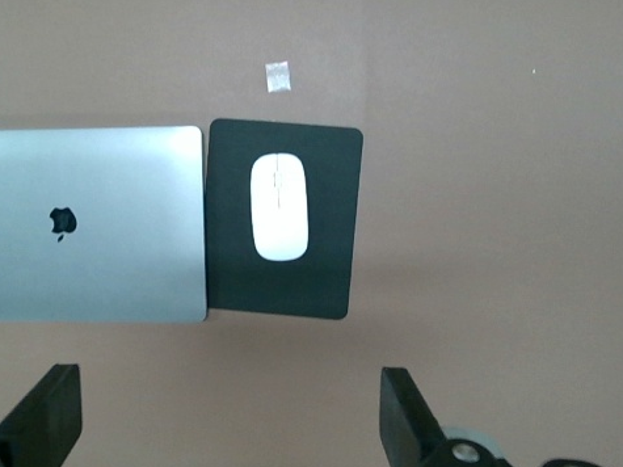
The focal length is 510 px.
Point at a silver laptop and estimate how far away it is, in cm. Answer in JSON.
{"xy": [66, 223], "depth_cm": 54.6}
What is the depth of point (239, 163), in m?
0.542
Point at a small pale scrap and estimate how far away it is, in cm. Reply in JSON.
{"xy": [278, 79], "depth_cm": 53.5}
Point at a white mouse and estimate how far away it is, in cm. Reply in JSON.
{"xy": [278, 180], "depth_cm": 53.9}
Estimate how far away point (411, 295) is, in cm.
54.3
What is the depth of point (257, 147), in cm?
53.9
